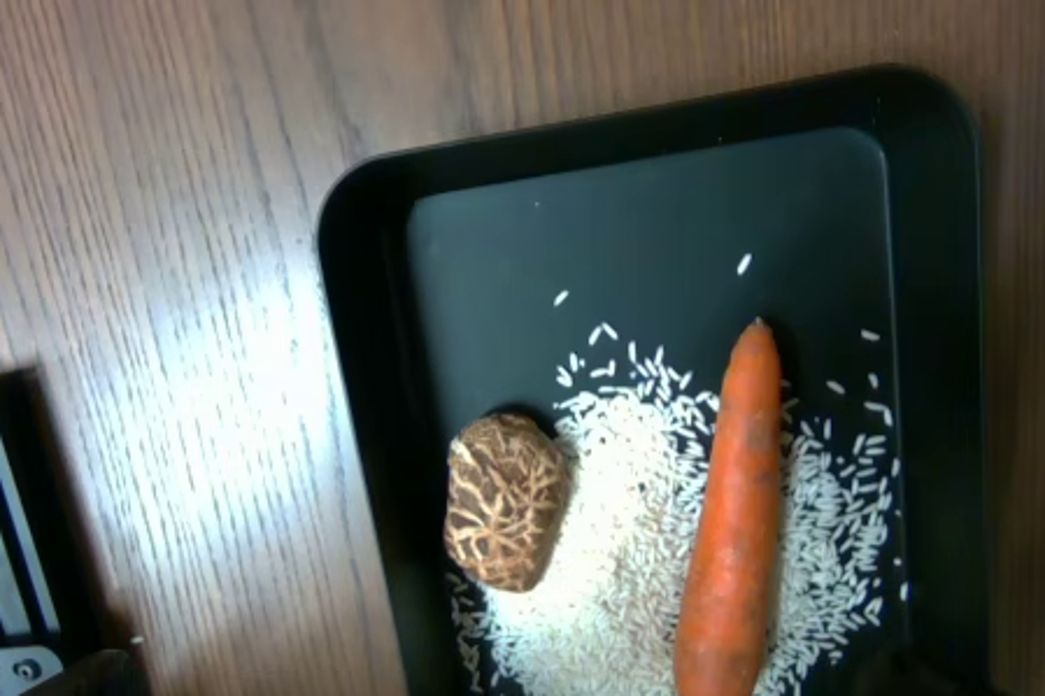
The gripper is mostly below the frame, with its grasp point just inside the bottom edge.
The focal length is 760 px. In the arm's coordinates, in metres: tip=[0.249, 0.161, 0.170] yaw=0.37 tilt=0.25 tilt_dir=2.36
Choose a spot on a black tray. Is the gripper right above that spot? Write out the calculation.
Black tray: pixel (811, 175)
Going straight down, the gripper lands at: (555, 405)
Error right in the image ≈ 0.078 m
Error up in the image ≈ 0.078 m
Image right, in the arm's axes = (cos(yaw), sin(yaw)) = (cos(0.37), sin(0.37)) = (0.932, 0.362)
Image up, in the arm's axes = (-sin(yaw), cos(yaw)) = (-0.362, 0.932)
Move = error right × image right + error up × image up = 0.078 × (0.932, 0.362) + 0.078 × (-0.362, 0.932) = (0.044, 0.101) m
Target = tip + move = (0.249, 0.161) + (0.044, 0.101) = (0.293, 0.262) m
Distance to move = √(0.044² + 0.101²) = 0.110 m
Lined up (within 0.02 m)? 0.110 ≥ 0.02, so no
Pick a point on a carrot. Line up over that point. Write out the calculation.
Carrot: pixel (727, 590)
Going straight down, the gripper lands at: (555, 405)
Error right in the image ≈ 0.059 m
Error up in the image ≈ -0.056 m
Image right, in the arm's axes = (cos(yaw), sin(yaw)) = (cos(0.37), sin(0.37)) = (0.932, 0.362)
Image up, in the arm's axes = (-sin(yaw), cos(yaw)) = (-0.362, 0.932)
Move = error right × image right + error up × image up = 0.059 × (0.932, 0.362) + (-0.056) × (-0.362, 0.932) = (0.075, -0.031) m
Target = tip + move = (0.249, 0.161) + (0.075, -0.031) = (0.324, 0.130) m
Distance to move = √(0.075² + (-0.031)²) = 0.081 m
Already lined up (within 0.02 m)? 0.081 ≥ 0.02, so no
